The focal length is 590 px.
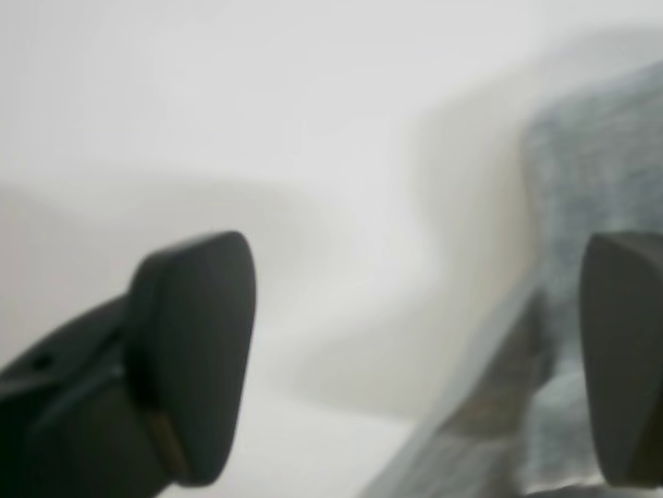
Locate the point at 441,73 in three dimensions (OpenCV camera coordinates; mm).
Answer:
(31, -48, 167)

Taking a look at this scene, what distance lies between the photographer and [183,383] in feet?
0.283

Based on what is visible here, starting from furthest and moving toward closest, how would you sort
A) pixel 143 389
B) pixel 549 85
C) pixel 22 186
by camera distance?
pixel 22 186
pixel 549 85
pixel 143 389

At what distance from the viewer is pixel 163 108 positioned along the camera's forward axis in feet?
0.629

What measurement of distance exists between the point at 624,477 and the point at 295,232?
0.128m

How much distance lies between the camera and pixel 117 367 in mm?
80

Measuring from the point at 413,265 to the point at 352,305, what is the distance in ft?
0.077

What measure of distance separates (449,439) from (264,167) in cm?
10.4

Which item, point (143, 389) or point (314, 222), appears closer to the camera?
point (143, 389)

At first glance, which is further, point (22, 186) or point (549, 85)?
point (22, 186)

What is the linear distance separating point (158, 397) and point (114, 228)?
134mm

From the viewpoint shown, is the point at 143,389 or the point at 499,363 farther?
the point at 499,363

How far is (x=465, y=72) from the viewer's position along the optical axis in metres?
0.165

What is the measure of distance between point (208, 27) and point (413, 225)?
0.264 feet

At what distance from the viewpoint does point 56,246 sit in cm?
21.1

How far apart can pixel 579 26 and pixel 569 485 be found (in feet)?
0.450

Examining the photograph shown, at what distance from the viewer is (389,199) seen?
0.178 m

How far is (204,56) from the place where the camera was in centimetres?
18.5

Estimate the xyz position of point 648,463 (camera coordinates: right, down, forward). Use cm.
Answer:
(4.4, 3.0, 7.4)

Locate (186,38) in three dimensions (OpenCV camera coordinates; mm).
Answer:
(-40, -59, 186)

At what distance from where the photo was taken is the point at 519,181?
0.166m

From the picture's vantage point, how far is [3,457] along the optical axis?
0.217 feet

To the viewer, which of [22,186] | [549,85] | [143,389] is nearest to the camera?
[143,389]
